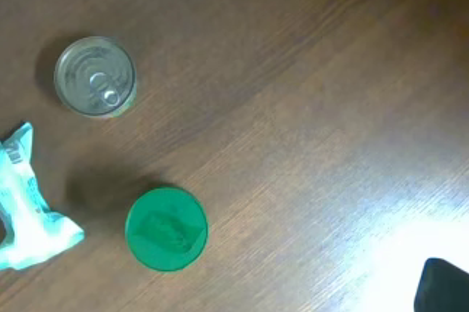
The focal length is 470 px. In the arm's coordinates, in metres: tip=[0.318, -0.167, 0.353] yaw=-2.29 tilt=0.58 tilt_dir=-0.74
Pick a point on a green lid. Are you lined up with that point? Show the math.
Green lid: at (169, 225)
Going straight down, the gripper lands at: (174, 209)
Error right in the image ~ -0.005 m
Error up in the image ~ -0.012 m
Image right, in the arm's axes = (cos(yaw), sin(yaw)) = (cos(-2.29), sin(-2.29)) = (-0.659, -0.752)
Image up, in the arm's axes = (-sin(yaw), cos(yaw)) = (0.752, -0.659)
Move = error right * image right + error up * image up = -0.005 * (-0.659, -0.752) + (-0.012) * (0.752, -0.659) = (-0.006, 0.012) m
Target = tip + move = (0.318, -0.167) + (-0.006, 0.012) = (0.312, -0.155) m
Distance to move = sqrt((-0.006)**2 + 0.012**2) = 0.013 m
Lined up (within 0.02 m)? 0.013 < 0.02, so yes
